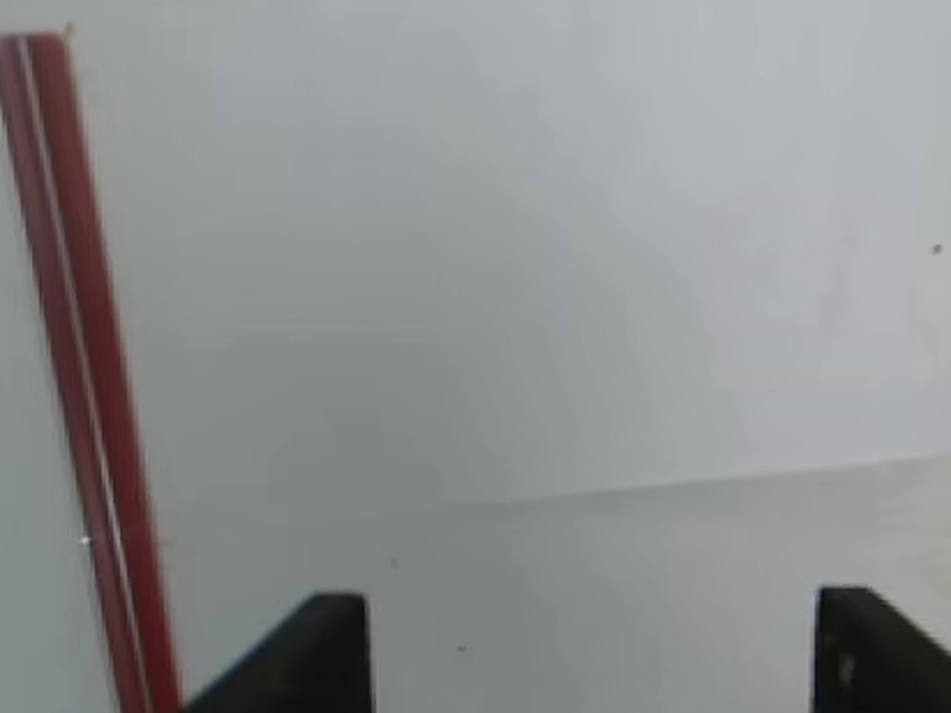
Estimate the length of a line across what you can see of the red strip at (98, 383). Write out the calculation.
Real size ≈ 1.1 cm
Edges: (58, 391), (126, 378)
Apparent size = sqrt((126 - 58)^2 + (391 - 378)^2) = 69 px
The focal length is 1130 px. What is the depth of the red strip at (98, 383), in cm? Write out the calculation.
Depth = focal length * real size / apparent size = 1130 * 1.1 / 69 = 18.0 cm
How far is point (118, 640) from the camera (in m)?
0.20
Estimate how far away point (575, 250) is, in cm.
19.1
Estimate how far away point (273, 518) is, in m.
0.20
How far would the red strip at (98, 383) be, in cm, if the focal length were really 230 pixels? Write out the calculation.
Depth = focal length * real size / apparent size = 230 * 1.1 / 69 = 3.7 cm
